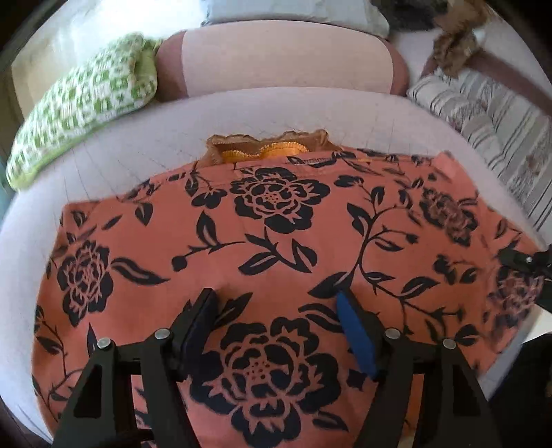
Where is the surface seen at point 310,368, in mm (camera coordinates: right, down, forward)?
(17, 63, 85)

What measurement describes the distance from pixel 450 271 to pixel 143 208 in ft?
0.787

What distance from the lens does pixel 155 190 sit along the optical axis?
15.9 cm

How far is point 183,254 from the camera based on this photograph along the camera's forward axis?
0.396 feet

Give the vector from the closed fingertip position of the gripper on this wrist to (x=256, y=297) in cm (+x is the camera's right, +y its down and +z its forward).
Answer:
(-0.9, -0.3, -2.4)

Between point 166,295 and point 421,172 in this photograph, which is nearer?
point 166,295

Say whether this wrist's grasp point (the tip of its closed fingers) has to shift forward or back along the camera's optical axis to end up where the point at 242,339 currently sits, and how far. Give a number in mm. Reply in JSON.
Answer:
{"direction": "back", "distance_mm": 37}

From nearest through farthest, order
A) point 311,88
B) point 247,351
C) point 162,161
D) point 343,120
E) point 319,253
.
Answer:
1. point 247,351
2. point 319,253
3. point 162,161
4. point 343,120
5. point 311,88

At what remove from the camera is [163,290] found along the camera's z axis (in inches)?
4.17

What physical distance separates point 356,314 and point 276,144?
0.172m

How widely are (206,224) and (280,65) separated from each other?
47.0cm

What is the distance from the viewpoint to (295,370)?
85 mm

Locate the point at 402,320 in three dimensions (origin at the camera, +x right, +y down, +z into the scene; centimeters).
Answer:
(7.1, 4.7, 9.5)

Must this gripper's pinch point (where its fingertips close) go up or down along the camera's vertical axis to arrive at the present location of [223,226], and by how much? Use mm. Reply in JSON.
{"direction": "up", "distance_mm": 41}

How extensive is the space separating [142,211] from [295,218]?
118mm

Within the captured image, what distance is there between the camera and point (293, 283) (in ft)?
0.364

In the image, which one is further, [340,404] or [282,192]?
[282,192]

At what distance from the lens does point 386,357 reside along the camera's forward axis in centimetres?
6.1

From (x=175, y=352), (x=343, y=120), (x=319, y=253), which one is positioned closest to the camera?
(x=175, y=352)

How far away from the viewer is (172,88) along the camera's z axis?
0.366m

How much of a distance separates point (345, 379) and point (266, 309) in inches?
2.15

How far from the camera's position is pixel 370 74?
0.411m

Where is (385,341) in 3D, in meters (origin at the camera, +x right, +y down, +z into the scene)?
(0.043, 0.041, 0.067)

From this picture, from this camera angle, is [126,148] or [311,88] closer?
[126,148]

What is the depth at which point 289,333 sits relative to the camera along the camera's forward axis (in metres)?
0.096

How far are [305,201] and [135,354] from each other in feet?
0.450

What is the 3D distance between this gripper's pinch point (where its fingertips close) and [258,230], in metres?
0.039
